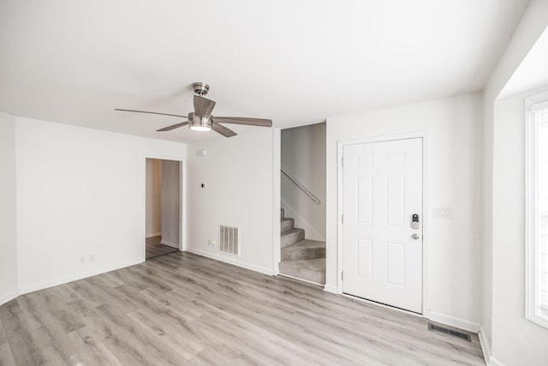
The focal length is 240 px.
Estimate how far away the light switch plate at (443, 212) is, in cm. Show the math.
Endpoints: (431, 212), (452, 213)
Actual span ≈ 22.5 cm
Span in the image = √((452 − 431)² + (213 − 212)²) = 21 px
Depth = focal length × actual span ÷ span in the image = 240 × 22.5 ÷ 21 = 257.1 cm
